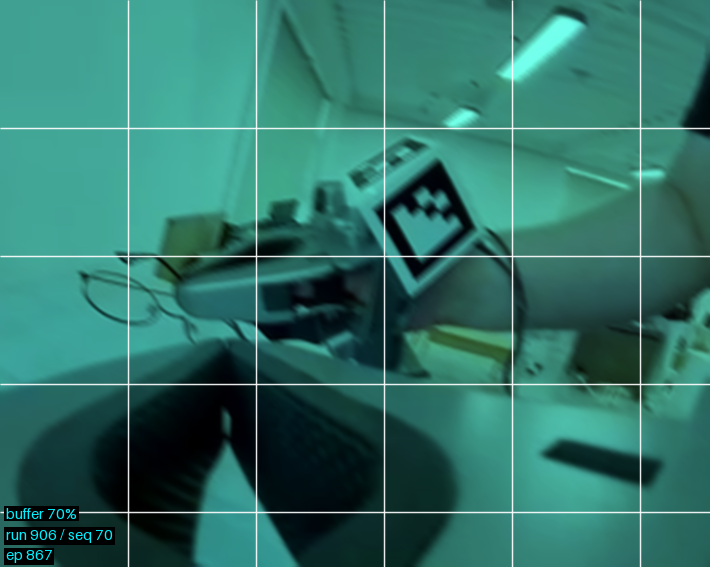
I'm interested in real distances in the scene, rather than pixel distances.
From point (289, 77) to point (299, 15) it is 0.6 m.
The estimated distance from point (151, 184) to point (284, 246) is 1.1 m.
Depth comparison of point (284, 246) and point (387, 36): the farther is point (387, 36).
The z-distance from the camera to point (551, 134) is 4.6 m.
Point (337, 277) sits 0.2 m from the camera.
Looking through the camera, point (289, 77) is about 2.8 m away.
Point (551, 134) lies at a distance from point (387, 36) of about 2.9 m.
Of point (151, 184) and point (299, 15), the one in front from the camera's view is point (151, 184).
